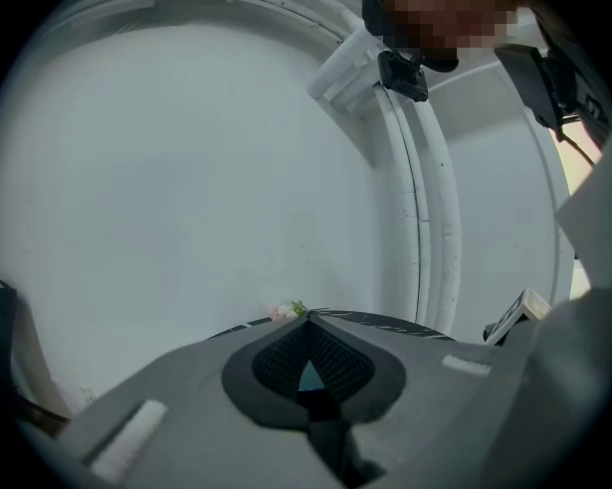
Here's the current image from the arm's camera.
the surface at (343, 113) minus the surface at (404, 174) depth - 24.1 cm
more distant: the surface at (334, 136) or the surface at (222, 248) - the surface at (334, 136)
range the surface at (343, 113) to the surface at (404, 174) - 67.6 cm
